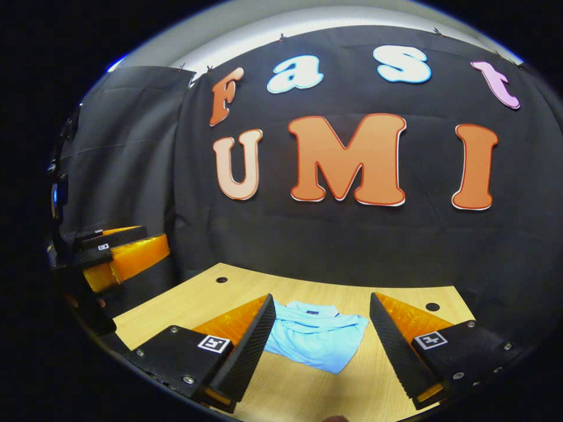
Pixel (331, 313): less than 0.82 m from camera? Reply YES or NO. YES.
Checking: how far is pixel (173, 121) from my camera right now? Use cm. Around 77.4 cm.
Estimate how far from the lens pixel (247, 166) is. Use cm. Around 69.5 cm.
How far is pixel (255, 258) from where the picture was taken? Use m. Around 0.790 m.
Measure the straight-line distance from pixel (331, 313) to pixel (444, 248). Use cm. Around 42.9 cm.
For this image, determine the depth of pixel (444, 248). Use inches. Around 16.4 in.
